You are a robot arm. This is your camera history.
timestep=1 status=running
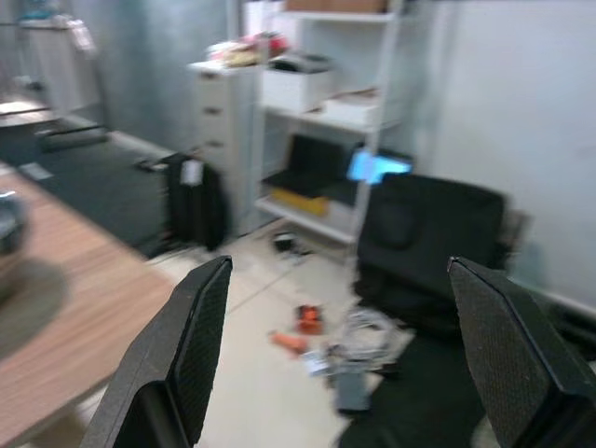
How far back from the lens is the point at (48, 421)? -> 26 centimeters
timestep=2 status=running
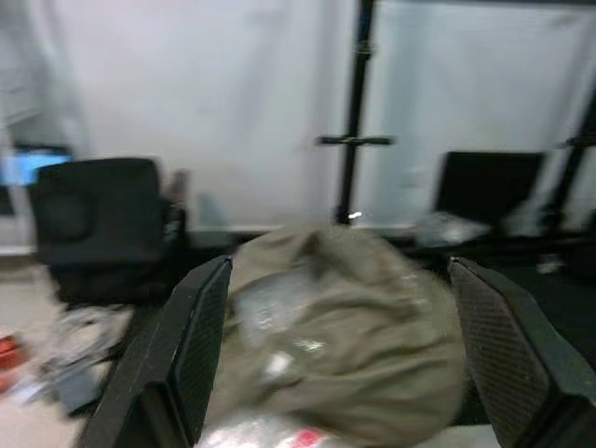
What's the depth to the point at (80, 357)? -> 96 centimeters
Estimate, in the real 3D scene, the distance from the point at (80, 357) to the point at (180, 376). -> 109 centimeters
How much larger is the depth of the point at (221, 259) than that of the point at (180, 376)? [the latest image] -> 4 centimeters
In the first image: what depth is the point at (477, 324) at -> 9 centimeters
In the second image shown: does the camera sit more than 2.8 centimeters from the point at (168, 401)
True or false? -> true
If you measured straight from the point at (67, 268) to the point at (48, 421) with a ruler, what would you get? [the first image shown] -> 17 centimeters
